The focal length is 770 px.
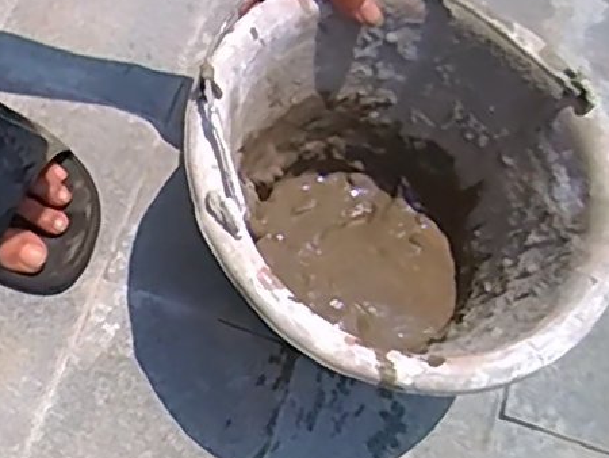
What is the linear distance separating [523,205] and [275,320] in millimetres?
217

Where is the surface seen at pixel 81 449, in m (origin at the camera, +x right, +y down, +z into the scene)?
(-0.148, 0.146, 0.497)

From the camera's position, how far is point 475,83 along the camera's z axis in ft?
1.74

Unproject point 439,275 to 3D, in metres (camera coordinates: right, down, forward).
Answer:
(0.097, 0.034, 0.573)

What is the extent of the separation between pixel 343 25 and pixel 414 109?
8.9 centimetres

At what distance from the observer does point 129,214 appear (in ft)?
1.87

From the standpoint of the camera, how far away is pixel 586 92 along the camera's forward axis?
47.5 centimetres

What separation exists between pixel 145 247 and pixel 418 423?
23.3cm

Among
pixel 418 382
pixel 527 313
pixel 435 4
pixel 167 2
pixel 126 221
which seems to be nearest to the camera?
pixel 418 382

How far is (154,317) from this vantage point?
541mm

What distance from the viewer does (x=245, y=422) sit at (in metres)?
0.53

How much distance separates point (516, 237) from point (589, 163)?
0.223 feet

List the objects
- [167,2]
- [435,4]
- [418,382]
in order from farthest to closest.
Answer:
[167,2], [435,4], [418,382]

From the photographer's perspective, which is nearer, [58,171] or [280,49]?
[280,49]

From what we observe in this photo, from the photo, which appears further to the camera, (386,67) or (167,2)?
(167,2)

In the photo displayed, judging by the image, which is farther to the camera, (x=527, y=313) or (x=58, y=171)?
(x=58, y=171)

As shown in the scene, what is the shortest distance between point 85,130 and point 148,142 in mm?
48

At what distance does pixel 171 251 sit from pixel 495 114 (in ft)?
0.80

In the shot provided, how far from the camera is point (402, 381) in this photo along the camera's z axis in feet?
1.27

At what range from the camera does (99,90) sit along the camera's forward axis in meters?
0.60

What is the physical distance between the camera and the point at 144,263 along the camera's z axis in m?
0.56

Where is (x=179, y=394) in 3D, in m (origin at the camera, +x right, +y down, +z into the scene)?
(-0.087, 0.115, 0.525)

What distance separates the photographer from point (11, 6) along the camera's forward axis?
62.2cm
